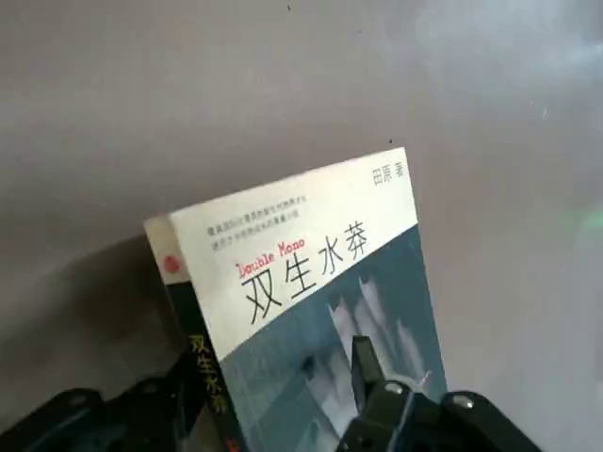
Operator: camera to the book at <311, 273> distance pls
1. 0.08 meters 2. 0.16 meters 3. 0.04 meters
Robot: 2
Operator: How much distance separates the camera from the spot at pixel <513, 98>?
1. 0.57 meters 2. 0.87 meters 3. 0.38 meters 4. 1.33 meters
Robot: 3
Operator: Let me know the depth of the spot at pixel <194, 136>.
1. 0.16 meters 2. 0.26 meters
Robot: 1
